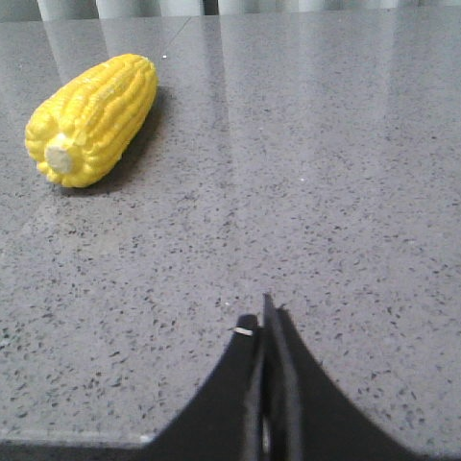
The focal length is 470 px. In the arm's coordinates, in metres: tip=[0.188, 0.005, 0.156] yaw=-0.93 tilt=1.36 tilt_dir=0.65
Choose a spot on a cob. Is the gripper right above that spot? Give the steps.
Cob: at (93, 119)
Where the gripper would land: (281, 459)
Gap right in the picture ≈ -0.092 m
Gap up in the picture ≈ 0.169 m
Picture right, in the arm's axes = (cos(yaw), sin(yaw)) = (cos(-0.93), sin(-0.93)) = (0.598, -0.802)
Picture up, in the arm's axes = (-sin(yaw), cos(yaw)) = (0.802, 0.598)
Move = gap right × picture right + gap up × picture up = -0.092 × (0.598, -0.802) + 0.169 × (0.802, 0.598) = (0.081, 0.175) m
Target = tip + move = (0.188, 0.005) + (0.081, 0.175) = (0.269, 0.180) m
Distance to move = √(0.081² + 0.175²) = 0.193 m
Lined up (within 0.02 m)? 0.193 ≥ 0.02, so no
